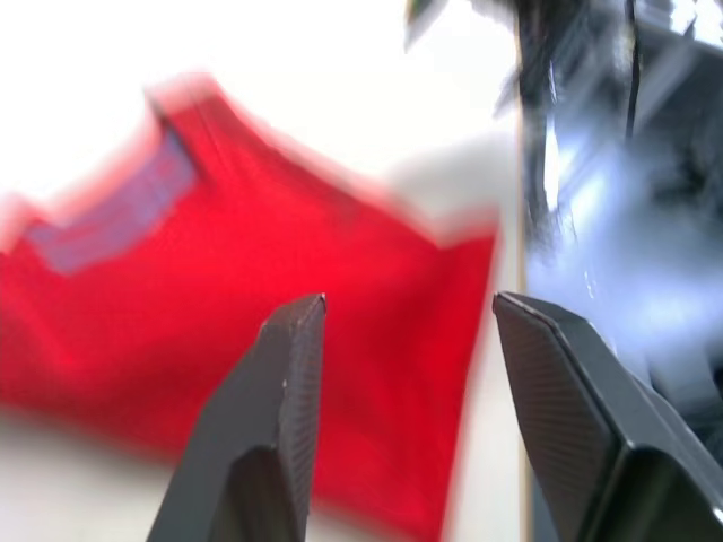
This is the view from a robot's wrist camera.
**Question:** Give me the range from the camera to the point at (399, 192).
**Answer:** Roughly 27.5cm.

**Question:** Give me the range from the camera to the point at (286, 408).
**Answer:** Roughly 6.2cm.

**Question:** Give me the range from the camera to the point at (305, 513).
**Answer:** Roughly 6.9cm.

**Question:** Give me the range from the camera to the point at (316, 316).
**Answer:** Roughly 8.9cm.

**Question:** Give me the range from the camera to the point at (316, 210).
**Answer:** Roughly 24.9cm.

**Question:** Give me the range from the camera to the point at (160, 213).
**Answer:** Roughly 21.9cm.

